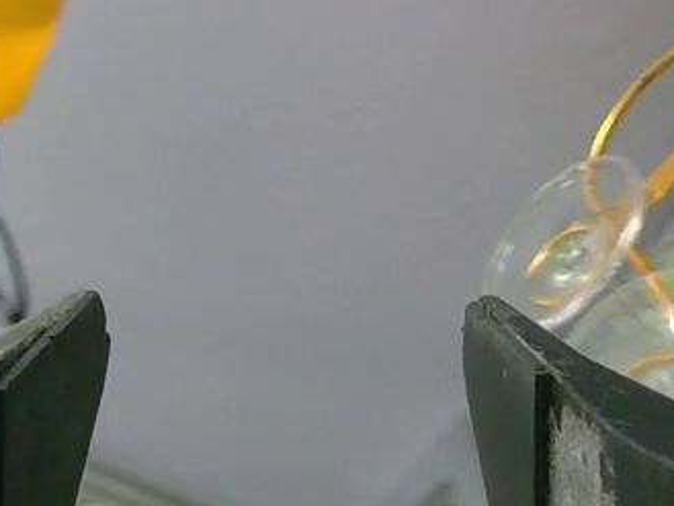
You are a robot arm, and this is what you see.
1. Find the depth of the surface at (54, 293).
79.3 cm
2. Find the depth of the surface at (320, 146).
74.0 cm
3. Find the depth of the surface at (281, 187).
75.6 cm
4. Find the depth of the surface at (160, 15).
68.1 cm
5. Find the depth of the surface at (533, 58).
71.5 cm
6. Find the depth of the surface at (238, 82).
71.0 cm
